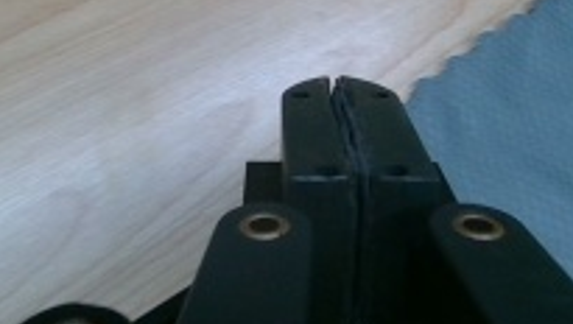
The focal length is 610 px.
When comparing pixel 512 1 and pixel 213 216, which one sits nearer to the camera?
pixel 213 216

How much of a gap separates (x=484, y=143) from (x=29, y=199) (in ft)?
0.404

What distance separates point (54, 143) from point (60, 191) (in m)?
0.013

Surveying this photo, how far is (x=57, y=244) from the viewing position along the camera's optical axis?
146mm

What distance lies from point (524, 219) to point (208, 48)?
0.325 ft

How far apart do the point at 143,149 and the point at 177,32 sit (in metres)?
0.037

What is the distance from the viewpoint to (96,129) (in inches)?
6.17

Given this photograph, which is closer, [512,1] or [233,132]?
[233,132]

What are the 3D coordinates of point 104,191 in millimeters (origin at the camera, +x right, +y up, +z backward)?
(-46, -7, -152)

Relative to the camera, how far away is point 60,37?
163 millimetres

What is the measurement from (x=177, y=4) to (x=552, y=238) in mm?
123

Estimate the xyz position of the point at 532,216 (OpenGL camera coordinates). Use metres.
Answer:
(0.067, -0.014, -0.169)

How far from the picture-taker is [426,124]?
6.82 inches

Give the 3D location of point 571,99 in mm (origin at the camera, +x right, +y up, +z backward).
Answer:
(86, 19, -184)

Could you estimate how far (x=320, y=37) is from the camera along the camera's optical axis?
0.179 meters

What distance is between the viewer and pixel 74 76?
160 mm

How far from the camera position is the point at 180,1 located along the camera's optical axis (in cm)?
17.4

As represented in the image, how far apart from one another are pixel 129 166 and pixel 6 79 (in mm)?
41

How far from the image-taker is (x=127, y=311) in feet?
0.472

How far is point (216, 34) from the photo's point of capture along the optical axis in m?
0.173
